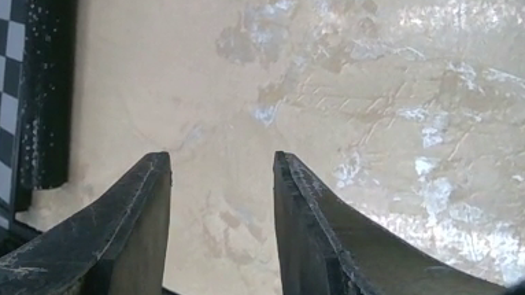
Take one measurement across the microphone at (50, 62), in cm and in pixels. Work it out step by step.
Actual size: about 4.3 cm
Opposite edges: (23, 62), (72, 63)
Size in pixels = sqrt((72 - 23)^2 + (63 - 62)^2) = 49 px
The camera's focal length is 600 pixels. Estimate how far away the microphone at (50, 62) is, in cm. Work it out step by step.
Depth = focal length * actual size / size in pixels = 600 * 4.3 / 49 = 52.7 cm
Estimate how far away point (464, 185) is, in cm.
29.1
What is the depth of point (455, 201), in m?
0.294
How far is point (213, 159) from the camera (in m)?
0.416
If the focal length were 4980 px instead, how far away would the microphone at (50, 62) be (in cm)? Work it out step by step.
Depth = focal length * actual size / size in pixels = 4980 * 4.3 / 49 = 437.0 cm
